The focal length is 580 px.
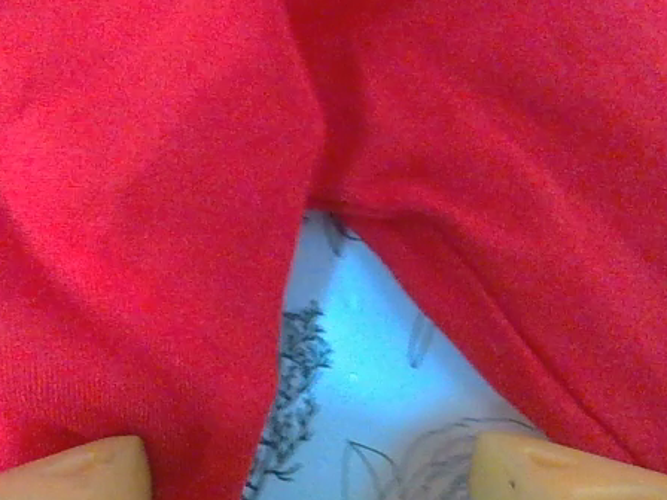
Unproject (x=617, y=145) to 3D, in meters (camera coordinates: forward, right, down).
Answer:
(0.100, 0.048, -0.018)

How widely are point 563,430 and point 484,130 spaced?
52 mm

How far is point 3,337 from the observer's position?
0.273 feet

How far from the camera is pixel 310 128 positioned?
9.4 cm

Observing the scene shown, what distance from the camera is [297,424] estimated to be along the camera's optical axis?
97 mm

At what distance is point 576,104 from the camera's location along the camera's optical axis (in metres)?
0.099

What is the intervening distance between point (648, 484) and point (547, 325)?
0.099 feet

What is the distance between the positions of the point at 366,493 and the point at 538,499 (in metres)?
0.035

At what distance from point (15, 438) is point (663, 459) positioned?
10.6 cm

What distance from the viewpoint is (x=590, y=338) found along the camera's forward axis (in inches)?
3.89

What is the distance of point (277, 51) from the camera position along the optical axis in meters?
0.091

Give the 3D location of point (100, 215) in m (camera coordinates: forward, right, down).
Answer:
(0.086, -0.035, -0.005)

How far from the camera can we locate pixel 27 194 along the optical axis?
86 mm

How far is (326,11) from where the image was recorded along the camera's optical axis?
0.305ft

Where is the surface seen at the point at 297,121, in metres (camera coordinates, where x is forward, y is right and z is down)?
(0.093, -0.006, -0.021)

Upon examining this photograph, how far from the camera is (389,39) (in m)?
0.097

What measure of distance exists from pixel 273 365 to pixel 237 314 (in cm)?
1.0
